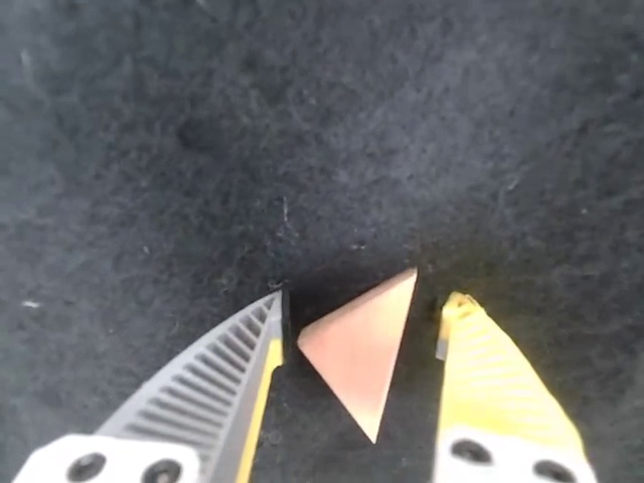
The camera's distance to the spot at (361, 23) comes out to 9.4 centimeters.
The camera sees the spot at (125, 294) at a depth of 13.4 centimeters.
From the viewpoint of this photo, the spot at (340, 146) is 10.7 centimeters away.
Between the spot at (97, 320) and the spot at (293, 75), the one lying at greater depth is the spot at (97, 320).
